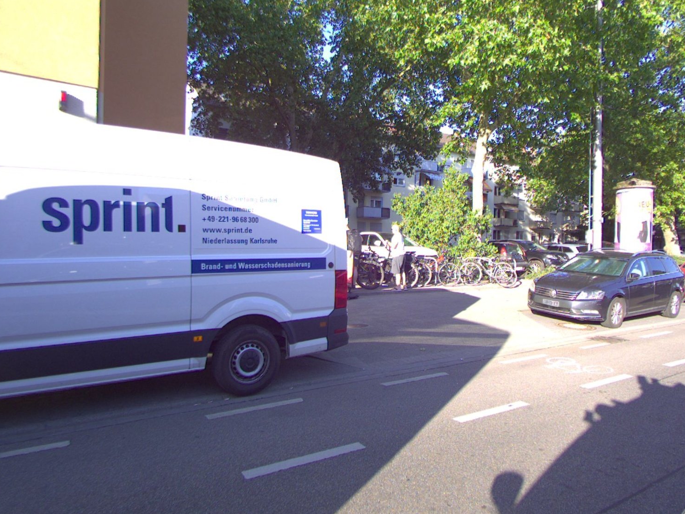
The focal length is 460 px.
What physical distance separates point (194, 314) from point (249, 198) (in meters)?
1.23

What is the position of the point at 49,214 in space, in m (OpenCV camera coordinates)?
(-2.43, -0.34, 3.90)

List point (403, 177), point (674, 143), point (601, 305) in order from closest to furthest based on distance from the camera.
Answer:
point (601, 305)
point (674, 143)
point (403, 177)

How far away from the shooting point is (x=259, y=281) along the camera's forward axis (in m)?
4.80

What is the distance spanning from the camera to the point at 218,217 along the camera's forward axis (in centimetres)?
459

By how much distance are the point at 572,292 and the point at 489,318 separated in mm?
1789

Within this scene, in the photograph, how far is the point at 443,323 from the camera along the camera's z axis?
838 centimetres

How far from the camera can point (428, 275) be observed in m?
13.5

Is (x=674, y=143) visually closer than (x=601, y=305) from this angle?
No

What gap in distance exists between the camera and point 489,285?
13731mm

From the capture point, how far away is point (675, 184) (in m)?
23.2

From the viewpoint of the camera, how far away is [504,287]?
44.9 feet

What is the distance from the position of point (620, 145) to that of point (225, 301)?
911 inches

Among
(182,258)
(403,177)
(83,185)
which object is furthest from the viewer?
(403,177)

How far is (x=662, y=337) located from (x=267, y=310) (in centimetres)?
714

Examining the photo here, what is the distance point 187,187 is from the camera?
14.7 feet

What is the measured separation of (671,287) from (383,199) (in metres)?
40.2

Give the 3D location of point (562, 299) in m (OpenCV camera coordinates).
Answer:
(4.41, 0.81, 9.09)

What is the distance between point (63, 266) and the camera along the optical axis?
3933mm

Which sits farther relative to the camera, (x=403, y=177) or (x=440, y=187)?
(x=403, y=177)

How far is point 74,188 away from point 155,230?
72cm

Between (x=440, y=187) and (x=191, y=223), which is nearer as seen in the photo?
(x=191, y=223)

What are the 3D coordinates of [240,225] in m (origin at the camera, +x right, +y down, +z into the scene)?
(-1.03, -0.31, 4.70)
